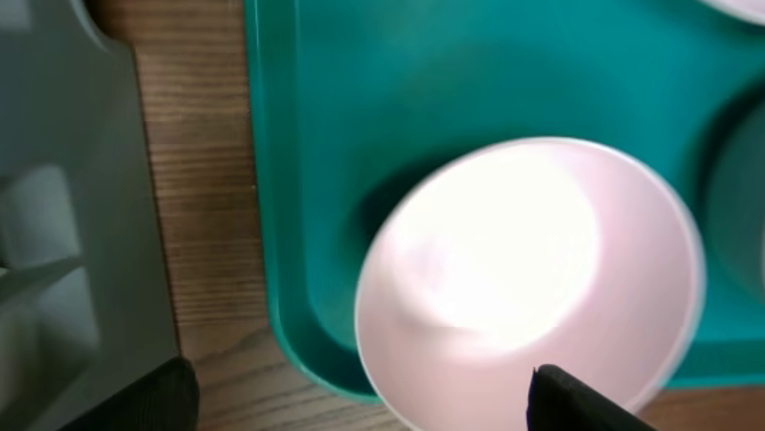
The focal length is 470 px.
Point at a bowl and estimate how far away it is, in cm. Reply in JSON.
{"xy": [533, 269], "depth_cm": 18.9}
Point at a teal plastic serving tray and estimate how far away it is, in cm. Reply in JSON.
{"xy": [423, 60], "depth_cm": 17.6}
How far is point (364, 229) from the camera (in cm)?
19.4
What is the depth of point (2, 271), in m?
0.118
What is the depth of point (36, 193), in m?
0.122
